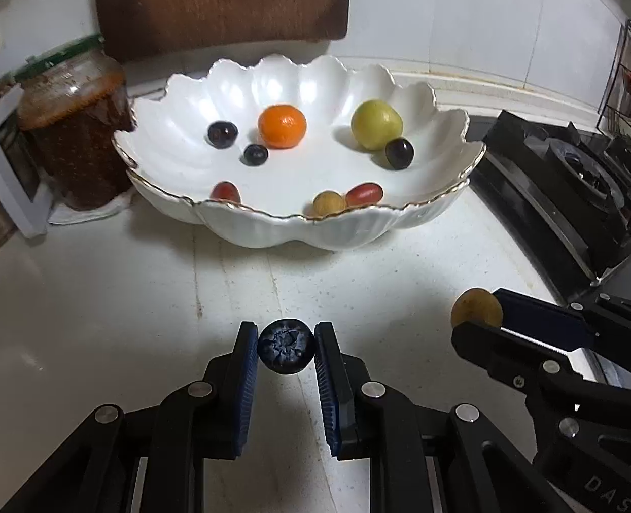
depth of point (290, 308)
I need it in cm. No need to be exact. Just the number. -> 18
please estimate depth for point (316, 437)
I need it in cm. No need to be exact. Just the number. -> 14
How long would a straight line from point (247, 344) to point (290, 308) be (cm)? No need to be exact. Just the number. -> 8
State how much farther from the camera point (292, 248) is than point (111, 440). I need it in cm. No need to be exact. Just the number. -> 16
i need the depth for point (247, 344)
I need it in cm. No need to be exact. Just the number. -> 10
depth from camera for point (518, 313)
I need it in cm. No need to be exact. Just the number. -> 12
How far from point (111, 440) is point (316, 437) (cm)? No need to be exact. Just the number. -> 11
